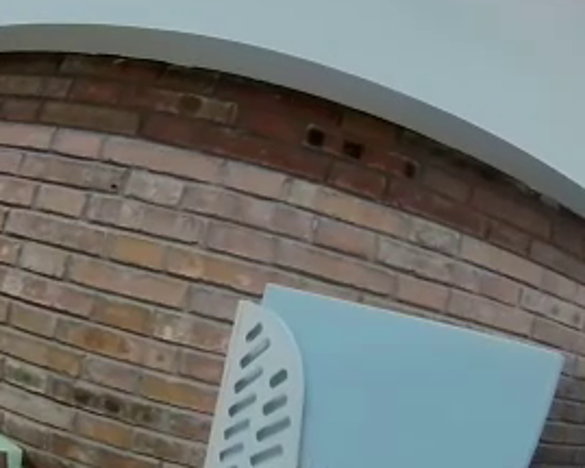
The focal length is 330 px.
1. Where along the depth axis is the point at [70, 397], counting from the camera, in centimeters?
around 50.1cm
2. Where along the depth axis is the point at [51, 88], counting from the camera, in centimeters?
around 59.9cm
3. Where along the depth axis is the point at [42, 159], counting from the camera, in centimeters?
around 57.4cm
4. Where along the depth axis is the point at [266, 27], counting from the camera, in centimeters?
around 49.6cm
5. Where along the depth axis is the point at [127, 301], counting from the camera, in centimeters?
around 54.5cm
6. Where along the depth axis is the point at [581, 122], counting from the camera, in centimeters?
around 53.8cm
